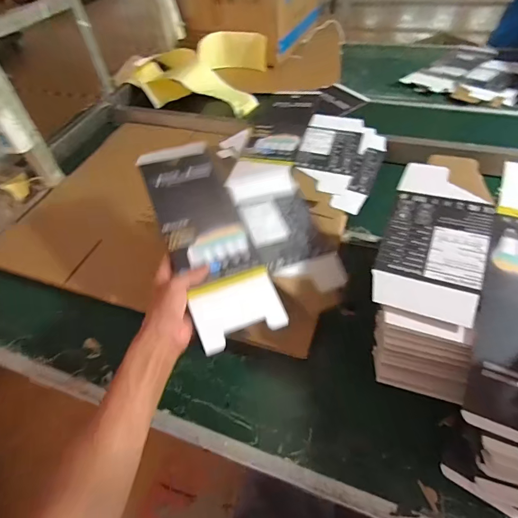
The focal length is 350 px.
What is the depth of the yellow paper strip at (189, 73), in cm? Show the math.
Endpoints: (142, 58), (264, 72)
Actual span: about 36.0 cm
Span in pixels = sqrt((264 - 142)^2 + (72 - 58)^2) = 123 px
Distance = focal length * actual span / span in pixels = 350 * 36.0 / 123 = 102.4 cm
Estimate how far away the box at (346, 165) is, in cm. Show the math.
Endpoints: (363, 121), (329, 202)
Actual span: about 17.7 cm
Span in pixels = sqrt((363 - 329)^2 + (202 - 121)^2) = 88 px
Distance = focal length * actual span / span in pixels = 350 * 17.7 / 88 = 70.4 cm
